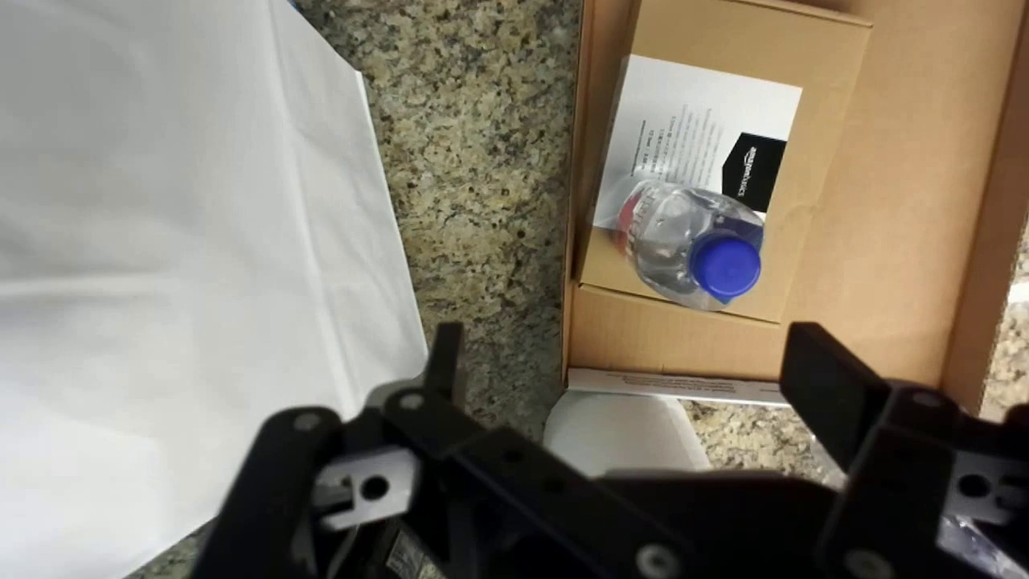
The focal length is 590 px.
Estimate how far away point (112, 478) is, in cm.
16.7
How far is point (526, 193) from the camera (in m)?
0.480
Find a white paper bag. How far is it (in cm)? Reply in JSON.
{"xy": [209, 308], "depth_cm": 21.2}
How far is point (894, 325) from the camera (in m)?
0.485
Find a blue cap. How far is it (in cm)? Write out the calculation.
Position in the image: (723, 256)
Edges: (695, 243), (753, 285)
Size in the image = √((753 − 695)² + (285 − 243)²) = 72 px
Actual size ≈ 3.3 cm
Depth = focal length × actual size ÷ size in the image = 590 × 3.3 ÷ 72 = 27.0 cm
